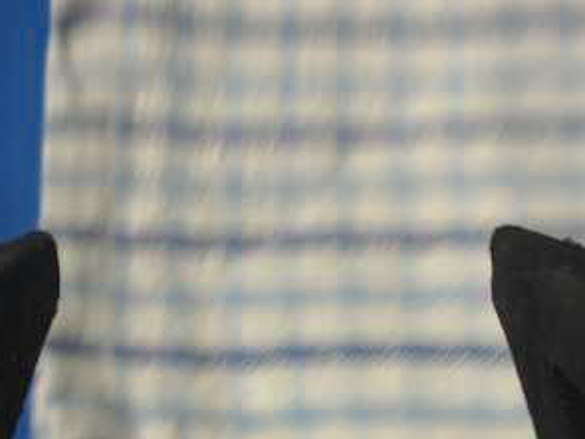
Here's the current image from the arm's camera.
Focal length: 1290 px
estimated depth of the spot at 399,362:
27.6 centimeters
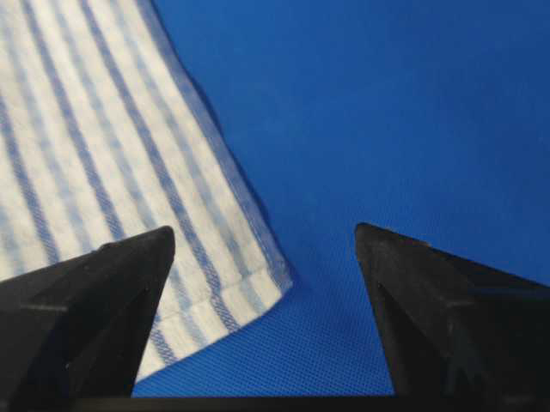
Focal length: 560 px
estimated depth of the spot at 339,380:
21.7 centimeters
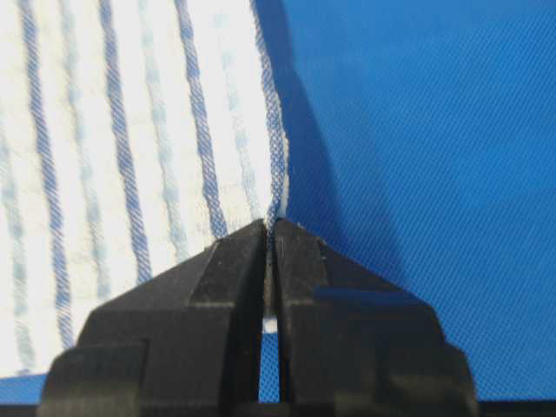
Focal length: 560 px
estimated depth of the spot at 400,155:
18.3 centimeters
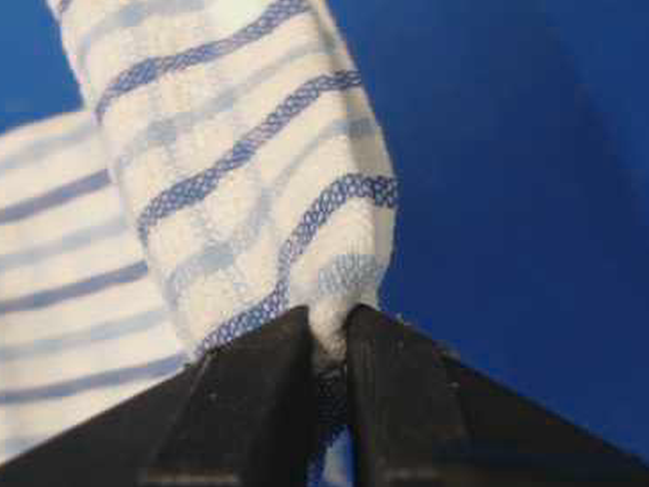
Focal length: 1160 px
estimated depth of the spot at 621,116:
33.8 centimeters
